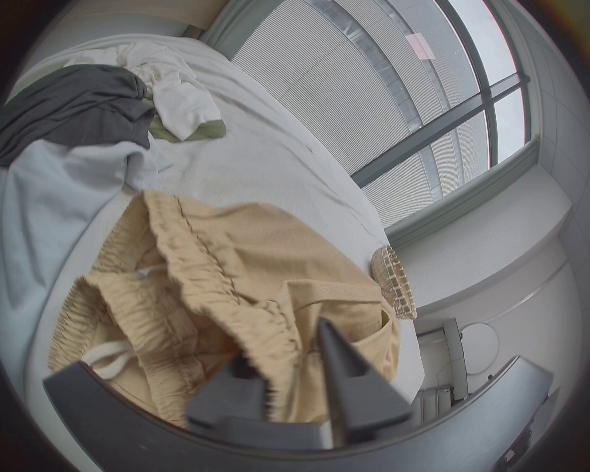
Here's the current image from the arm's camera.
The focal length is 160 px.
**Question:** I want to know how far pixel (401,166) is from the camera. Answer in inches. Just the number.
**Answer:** 44.7

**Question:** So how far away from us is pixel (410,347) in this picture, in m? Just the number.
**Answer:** 0.508

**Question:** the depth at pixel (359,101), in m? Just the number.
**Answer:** 0.876

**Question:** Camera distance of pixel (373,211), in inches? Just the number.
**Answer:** 48.1

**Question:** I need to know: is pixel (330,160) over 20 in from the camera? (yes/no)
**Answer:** Yes

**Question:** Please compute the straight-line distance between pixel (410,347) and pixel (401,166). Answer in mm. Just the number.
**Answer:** 1326

